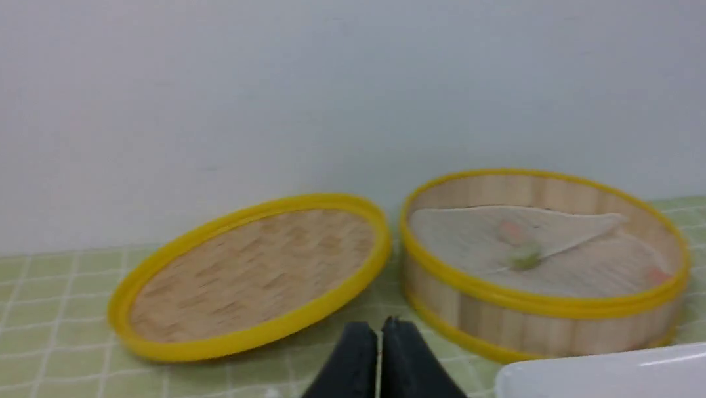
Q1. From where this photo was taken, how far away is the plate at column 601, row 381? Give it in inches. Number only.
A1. 17.5

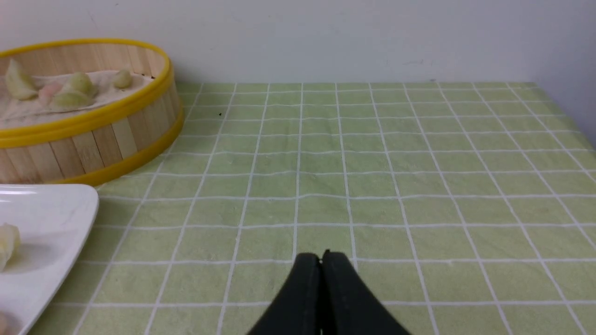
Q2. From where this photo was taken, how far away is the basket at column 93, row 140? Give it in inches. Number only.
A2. 15.4

